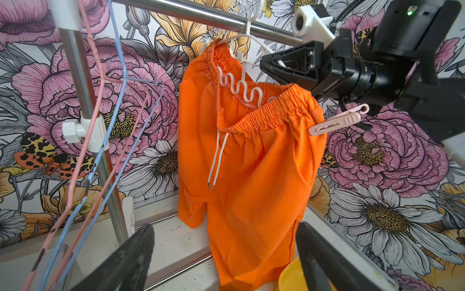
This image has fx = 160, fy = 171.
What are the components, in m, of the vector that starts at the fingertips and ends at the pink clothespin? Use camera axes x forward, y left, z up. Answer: [0.097, -0.144, 0.076]
